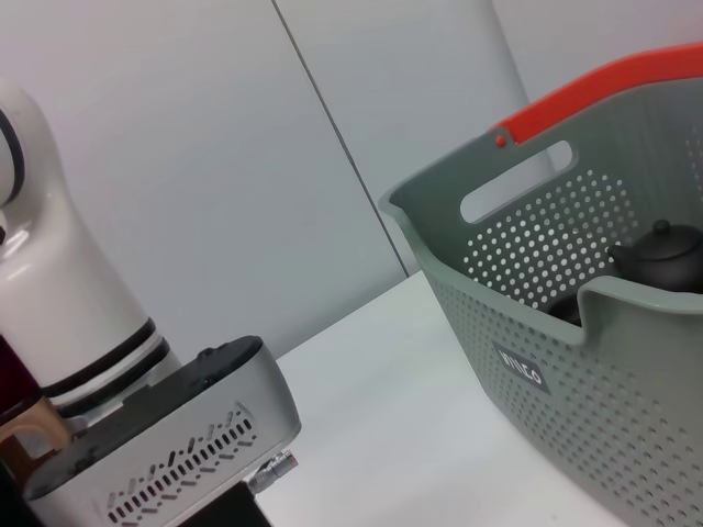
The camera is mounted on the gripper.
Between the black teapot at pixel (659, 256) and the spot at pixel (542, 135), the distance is 13 centimeters.
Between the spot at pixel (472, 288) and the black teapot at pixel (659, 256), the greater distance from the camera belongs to the black teapot at pixel (659, 256).
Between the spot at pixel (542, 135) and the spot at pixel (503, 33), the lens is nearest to the spot at pixel (542, 135).
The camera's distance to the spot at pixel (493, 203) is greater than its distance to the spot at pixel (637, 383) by 60 centimeters.
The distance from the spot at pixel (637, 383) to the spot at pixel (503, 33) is 63 centimeters.
